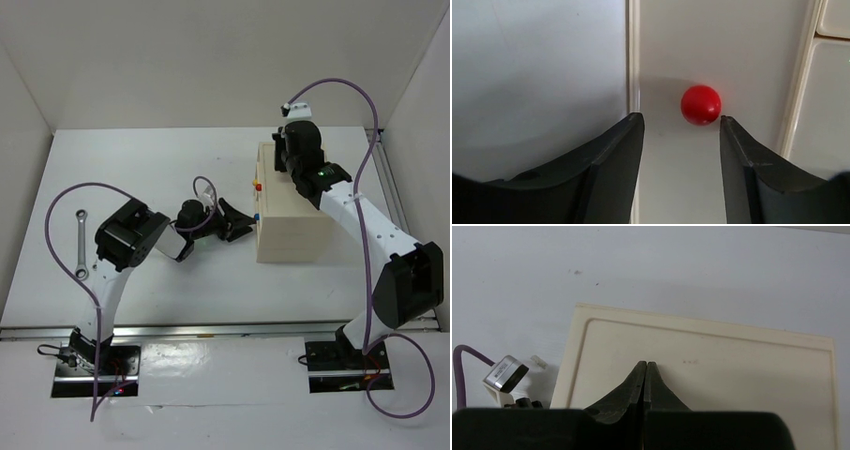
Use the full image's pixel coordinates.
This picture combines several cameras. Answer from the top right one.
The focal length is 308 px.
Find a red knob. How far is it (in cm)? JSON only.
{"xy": [700, 105], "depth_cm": 14.3}
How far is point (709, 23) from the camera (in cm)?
13.7
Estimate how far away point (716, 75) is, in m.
0.146
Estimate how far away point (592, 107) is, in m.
0.123
